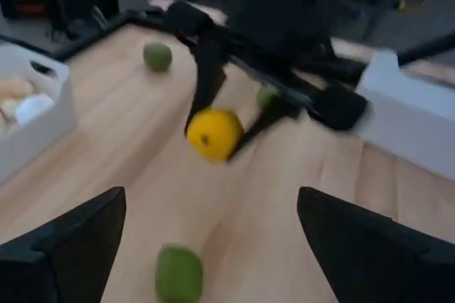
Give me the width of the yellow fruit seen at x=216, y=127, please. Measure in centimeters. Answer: 4.7 cm
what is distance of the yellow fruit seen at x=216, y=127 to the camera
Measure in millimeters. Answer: 249 mm
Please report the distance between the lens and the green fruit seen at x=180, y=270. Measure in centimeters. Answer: 23.0 cm
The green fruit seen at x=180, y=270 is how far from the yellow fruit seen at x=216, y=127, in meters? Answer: 0.128 m
